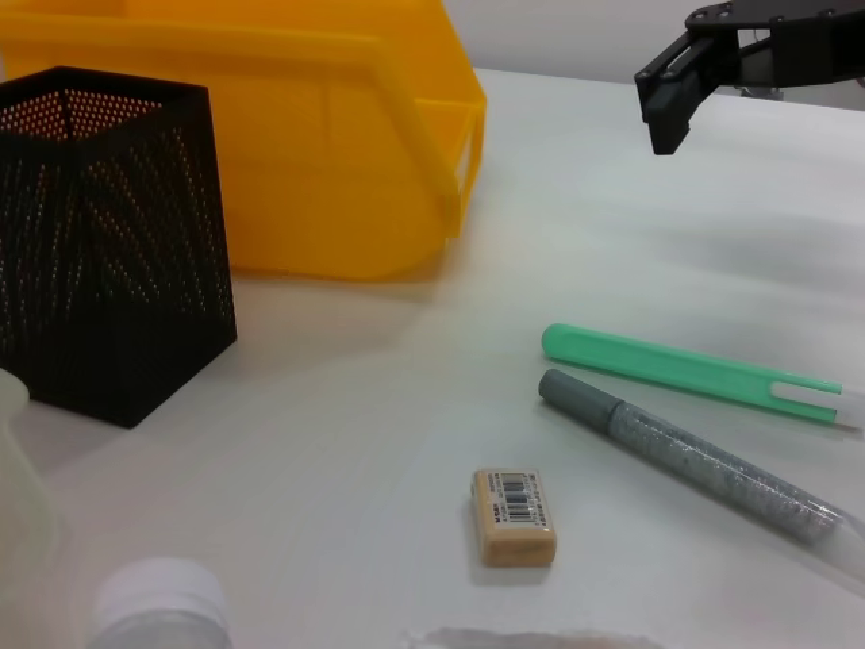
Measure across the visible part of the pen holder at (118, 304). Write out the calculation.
Actual span ≈ 13.5 cm
Edge pixels: (118, 76), (118, 423)
Apparent span = 423 − 76 = 347 px
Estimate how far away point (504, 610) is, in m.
0.24
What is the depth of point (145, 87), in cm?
31.9
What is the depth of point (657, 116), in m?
0.33
